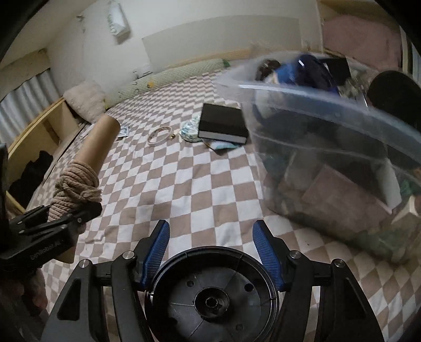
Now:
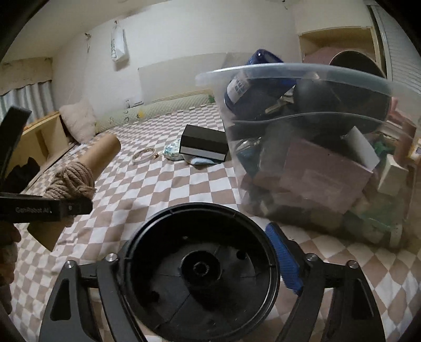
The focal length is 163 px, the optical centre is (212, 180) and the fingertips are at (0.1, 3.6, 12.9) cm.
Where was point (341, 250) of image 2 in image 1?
[348, 258]
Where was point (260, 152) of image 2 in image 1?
[286, 165]
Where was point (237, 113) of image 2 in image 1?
[264, 124]
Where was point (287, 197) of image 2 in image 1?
[308, 208]
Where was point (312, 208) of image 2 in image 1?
[330, 221]
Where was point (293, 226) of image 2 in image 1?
[310, 230]
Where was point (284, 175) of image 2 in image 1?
[308, 193]
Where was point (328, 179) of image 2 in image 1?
[349, 206]
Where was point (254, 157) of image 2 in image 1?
[279, 164]
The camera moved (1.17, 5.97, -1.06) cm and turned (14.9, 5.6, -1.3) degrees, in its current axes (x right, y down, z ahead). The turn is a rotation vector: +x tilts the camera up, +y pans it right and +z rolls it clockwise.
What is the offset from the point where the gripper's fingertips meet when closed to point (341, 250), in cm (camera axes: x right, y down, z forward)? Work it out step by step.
Same point in image 1: (348, 258)
Lens distortion: too large to triangulate
Estimated depth ≈ 12.9 cm
Right of the camera ≈ 14.8 cm
Down from the camera ≈ 8.0 cm
From the fingertips = (right, down, depth) - fingertips = (14.8, 8.0, 12.9) - (0.1, 3.6, 12.9) = (14.7, 4.4, 0.0) cm
Would the fingertips close on that exact spot? no
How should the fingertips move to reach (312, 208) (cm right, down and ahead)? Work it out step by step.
Same point in image 1: (330, 221)
Lens distortion: too large to triangulate
Estimated depth ≈ 15.2 cm
Right of the camera ≈ 11.0 cm
Down from the camera ≈ 3.1 cm
From the fingertips = (right, down, depth) - fingertips = (11.0, 3.1, 15.2) - (0.1, 3.6, 12.9) = (10.9, -0.5, 2.3) cm
Would the fingertips close on that exact spot? no
